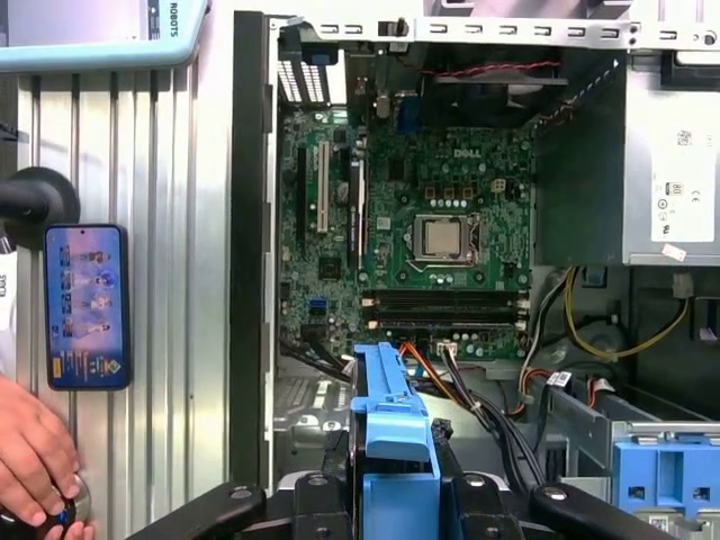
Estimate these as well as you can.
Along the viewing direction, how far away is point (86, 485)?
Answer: 0.455 m.
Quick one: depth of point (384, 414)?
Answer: 0.131 m.
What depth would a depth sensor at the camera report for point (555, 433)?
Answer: 0.443 m.
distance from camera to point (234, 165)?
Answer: 0.276 m.
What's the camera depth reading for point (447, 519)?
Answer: 0.116 m.
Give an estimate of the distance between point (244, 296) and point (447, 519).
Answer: 0.194 m.
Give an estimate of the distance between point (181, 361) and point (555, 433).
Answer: 0.385 m.
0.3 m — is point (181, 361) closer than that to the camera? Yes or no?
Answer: No.
